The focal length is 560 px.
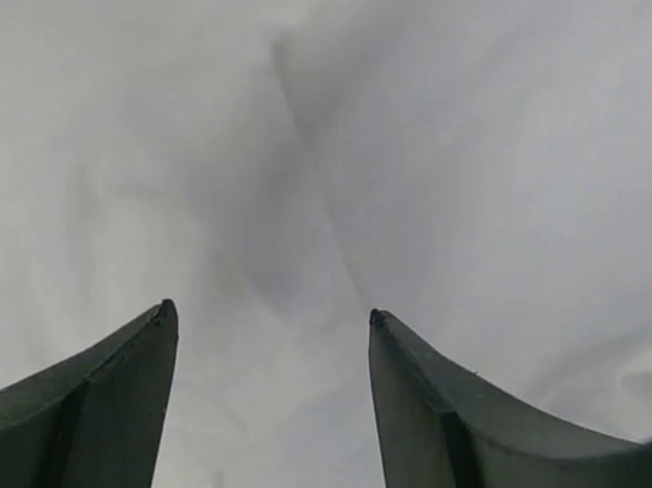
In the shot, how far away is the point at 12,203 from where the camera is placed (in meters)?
0.23

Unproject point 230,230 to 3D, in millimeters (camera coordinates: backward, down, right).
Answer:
(-246, -6, -42)

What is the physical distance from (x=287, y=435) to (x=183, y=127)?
149 millimetres

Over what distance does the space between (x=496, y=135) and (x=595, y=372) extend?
0.436ft

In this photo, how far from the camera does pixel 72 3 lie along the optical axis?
22.2 cm

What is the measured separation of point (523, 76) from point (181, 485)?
24.7cm

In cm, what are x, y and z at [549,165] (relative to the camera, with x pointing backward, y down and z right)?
(-27.2, -3.7, 10.5)

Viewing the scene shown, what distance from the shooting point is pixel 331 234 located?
0.26m

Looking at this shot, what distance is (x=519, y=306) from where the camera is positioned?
0.28 meters

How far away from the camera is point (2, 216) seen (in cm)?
22.7

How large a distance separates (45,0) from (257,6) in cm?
8.6

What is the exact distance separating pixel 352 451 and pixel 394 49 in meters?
0.19

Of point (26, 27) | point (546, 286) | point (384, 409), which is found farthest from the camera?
point (546, 286)

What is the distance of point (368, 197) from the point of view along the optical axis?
257 millimetres

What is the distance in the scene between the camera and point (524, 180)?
0.27m

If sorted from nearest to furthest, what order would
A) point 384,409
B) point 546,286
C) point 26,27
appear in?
1. point 384,409
2. point 26,27
3. point 546,286

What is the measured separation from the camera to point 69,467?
0.08 m

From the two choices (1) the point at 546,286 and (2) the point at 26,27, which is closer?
(2) the point at 26,27

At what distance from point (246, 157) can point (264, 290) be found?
0.06 metres

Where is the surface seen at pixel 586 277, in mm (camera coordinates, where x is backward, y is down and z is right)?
(-284, 17, 129)

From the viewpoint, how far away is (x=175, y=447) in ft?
0.83

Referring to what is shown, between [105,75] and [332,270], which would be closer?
[105,75]

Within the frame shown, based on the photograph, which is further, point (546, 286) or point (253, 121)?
point (546, 286)
